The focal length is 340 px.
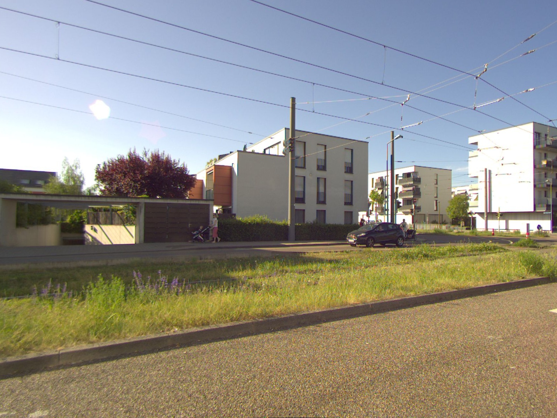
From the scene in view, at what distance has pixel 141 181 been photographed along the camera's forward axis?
87.8 feet

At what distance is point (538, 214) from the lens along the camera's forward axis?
5108 centimetres

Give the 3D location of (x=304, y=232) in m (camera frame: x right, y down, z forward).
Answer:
(1.95, 1.67, 25.44)

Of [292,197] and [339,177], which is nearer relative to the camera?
[292,197]

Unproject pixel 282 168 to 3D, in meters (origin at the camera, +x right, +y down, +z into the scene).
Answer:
(0.36, -3.26, 29.05)

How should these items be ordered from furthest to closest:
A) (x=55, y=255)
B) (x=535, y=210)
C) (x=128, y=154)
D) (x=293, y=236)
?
(x=535, y=210) > (x=128, y=154) > (x=293, y=236) > (x=55, y=255)

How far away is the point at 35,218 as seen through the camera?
1042 inches

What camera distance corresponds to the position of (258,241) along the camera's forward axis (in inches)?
844

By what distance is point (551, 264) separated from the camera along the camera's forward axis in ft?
27.8

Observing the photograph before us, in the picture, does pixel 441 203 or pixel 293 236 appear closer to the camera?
pixel 293 236

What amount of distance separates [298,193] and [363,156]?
27.3 feet

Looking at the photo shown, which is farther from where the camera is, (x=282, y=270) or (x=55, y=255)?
(x=55, y=255)

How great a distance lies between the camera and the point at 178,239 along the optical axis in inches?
844

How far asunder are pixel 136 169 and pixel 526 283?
25.8 meters

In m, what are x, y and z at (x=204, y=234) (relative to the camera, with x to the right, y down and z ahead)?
(-4.47, 1.49, 21.08)

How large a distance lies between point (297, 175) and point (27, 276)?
2340cm

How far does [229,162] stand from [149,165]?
6.03 metres

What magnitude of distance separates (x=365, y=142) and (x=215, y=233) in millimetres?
19159

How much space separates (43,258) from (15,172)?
206 ft

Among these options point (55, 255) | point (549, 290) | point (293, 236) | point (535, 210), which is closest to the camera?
point (549, 290)

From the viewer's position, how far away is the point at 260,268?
9773 millimetres

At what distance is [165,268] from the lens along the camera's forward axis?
972 centimetres

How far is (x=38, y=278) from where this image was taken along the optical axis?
8.28 metres
